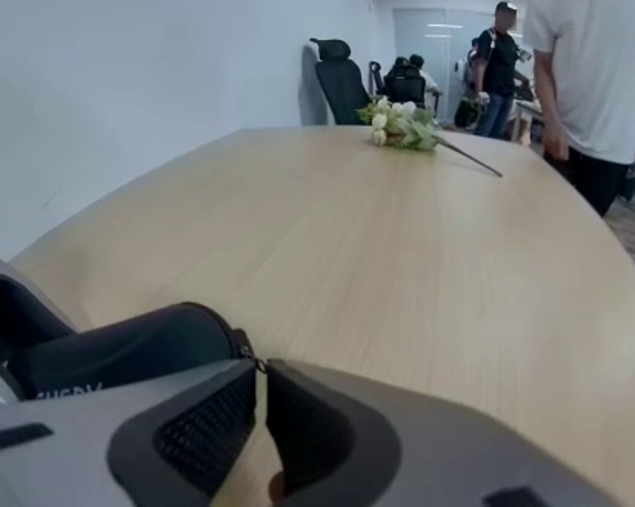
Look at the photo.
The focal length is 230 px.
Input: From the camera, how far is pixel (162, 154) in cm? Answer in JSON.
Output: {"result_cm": 55.4}
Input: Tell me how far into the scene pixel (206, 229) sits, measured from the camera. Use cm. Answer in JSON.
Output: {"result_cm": 26.4}
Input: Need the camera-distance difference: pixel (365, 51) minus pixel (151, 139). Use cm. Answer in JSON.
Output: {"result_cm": 198.1}
